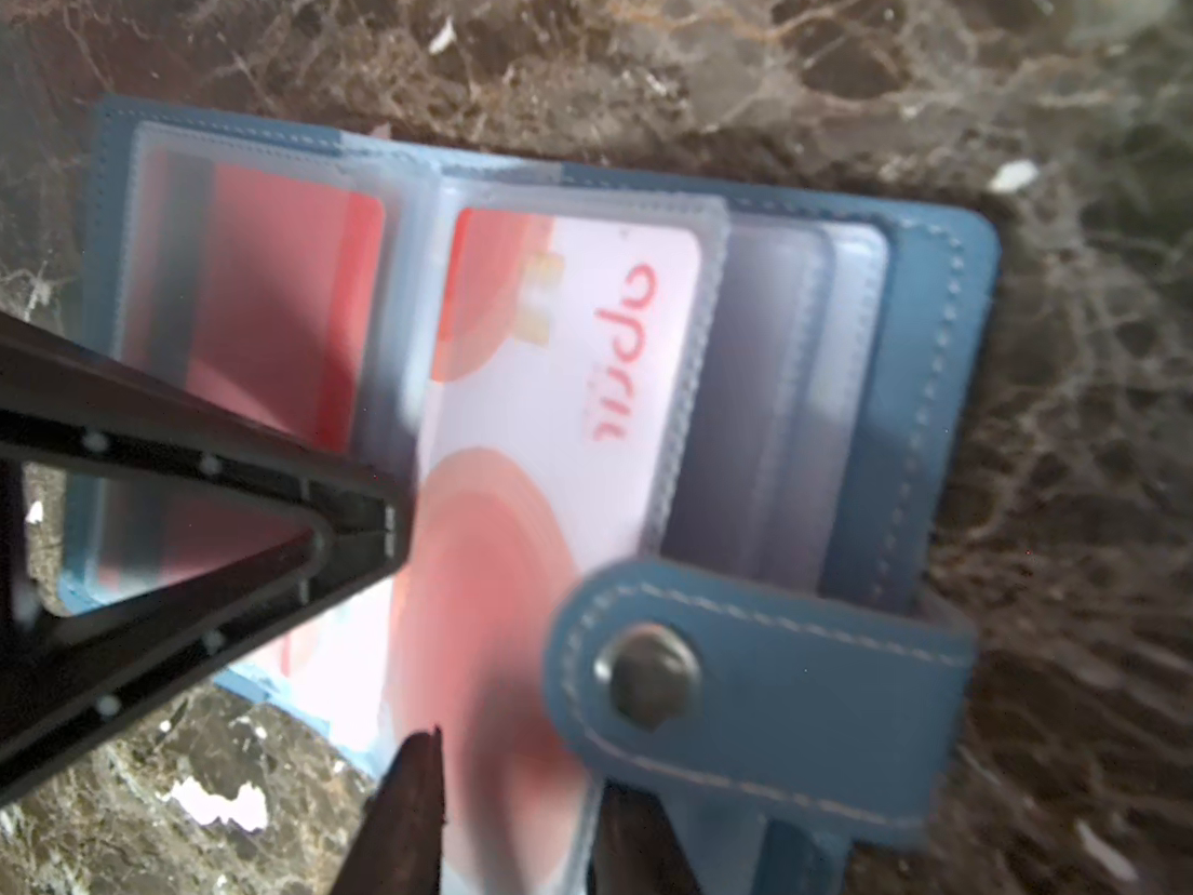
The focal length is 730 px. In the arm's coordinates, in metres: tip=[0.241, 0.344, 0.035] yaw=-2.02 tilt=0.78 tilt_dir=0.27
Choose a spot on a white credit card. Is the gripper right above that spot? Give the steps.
White credit card: at (554, 467)
Where the gripper would land: (514, 760)
Gap right in the image: about 0.002 m
Gap up in the image: about 0.035 m
Image right, in the arm's axes = (cos(yaw), sin(yaw)) = (cos(-2.02), sin(-2.02)) = (-0.434, -0.901)
Image up, in the arm's axes = (-sin(yaw), cos(yaw)) = (0.901, -0.434)
Move = gap right * image right + gap up * image up = 0.002 * (-0.434, -0.901) + 0.035 * (0.901, -0.434) = (0.031, -0.017) m
Target = tip + move = (0.241, 0.344) + (0.031, -0.017) = (0.272, 0.327) m
Length of the move = sqrt(0.031^2 + (-0.017)^2) = 0.035 m
Lined up (within 0.02 m)? 0.035 >= 0.02, so no
